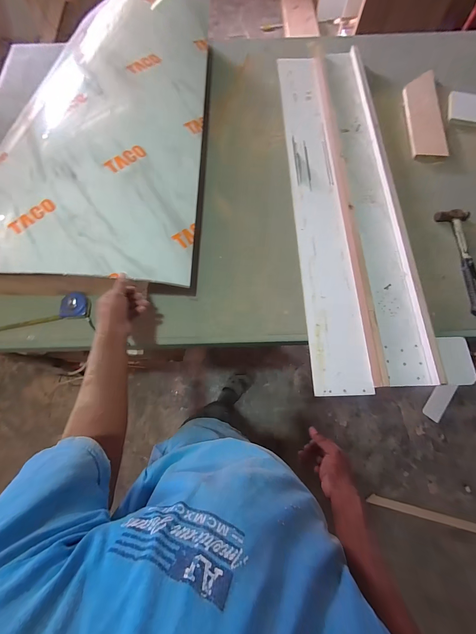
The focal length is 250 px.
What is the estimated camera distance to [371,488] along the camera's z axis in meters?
1.262

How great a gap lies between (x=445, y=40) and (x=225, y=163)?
101.1 cm

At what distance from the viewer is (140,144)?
2.298 ft

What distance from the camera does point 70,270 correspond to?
0.560 meters

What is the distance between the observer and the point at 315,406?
1371mm

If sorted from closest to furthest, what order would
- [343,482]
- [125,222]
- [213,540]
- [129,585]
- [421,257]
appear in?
[129,585], [213,540], [343,482], [125,222], [421,257]

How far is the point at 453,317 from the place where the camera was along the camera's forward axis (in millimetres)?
656

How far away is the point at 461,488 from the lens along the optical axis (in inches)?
49.81

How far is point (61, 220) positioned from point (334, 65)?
3.701ft

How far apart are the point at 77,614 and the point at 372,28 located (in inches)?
112.61

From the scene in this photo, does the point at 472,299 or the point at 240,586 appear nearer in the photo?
the point at 240,586

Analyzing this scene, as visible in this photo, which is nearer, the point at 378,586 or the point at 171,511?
the point at 171,511

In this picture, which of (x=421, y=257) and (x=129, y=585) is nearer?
(x=129, y=585)

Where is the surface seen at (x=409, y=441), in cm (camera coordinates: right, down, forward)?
(90.2, 65.6, 132.8)

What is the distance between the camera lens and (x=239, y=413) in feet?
4.441

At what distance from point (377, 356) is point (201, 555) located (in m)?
0.548

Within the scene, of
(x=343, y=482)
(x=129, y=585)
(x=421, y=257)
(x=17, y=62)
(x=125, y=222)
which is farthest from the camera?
(x=17, y=62)

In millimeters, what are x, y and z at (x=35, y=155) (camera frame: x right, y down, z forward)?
(-542, -434, 676)

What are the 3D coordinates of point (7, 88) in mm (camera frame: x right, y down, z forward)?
(-897, -888, 980)

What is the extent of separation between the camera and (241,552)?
0.641ft

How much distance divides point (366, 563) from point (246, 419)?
0.976 m

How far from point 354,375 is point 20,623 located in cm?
62.5

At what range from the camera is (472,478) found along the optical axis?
4.139 ft
